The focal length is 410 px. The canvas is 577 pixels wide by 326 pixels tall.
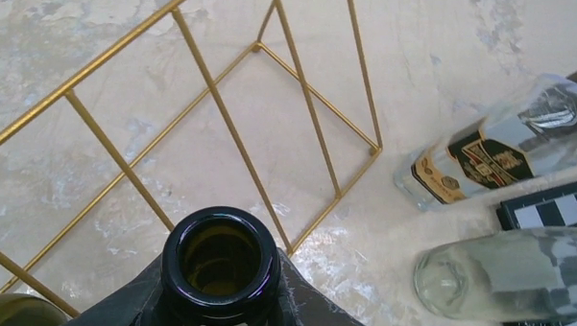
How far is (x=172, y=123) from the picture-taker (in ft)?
1.43

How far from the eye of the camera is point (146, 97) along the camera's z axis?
17.54 inches

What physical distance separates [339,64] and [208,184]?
9.42 inches

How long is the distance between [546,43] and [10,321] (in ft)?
2.60

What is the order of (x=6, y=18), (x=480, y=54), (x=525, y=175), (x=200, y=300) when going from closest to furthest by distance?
(x=200, y=300) < (x=525, y=175) < (x=6, y=18) < (x=480, y=54)

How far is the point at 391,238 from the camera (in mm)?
491

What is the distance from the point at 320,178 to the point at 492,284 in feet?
0.66

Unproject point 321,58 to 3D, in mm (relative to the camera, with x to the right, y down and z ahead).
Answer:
(40, -132, 542)

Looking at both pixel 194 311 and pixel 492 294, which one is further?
pixel 492 294

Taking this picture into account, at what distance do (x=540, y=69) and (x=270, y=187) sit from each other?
488 millimetres

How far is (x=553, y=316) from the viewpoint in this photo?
1.157 feet

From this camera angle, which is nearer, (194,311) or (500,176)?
(194,311)

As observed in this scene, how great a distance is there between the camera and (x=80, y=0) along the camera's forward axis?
0.46 meters

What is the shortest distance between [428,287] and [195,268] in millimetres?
421

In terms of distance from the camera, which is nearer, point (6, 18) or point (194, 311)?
point (194, 311)

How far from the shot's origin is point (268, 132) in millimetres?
482

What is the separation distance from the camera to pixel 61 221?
375mm

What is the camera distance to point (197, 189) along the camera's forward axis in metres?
0.43

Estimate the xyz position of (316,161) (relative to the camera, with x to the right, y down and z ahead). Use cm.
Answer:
(3.1, -0.1, 49.1)

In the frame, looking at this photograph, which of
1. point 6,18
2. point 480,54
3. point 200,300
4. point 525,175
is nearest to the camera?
point 200,300

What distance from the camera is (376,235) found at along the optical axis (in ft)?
1.59

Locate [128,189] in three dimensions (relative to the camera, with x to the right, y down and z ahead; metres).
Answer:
(-0.164, 0.027, 0.407)

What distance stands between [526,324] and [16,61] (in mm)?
621
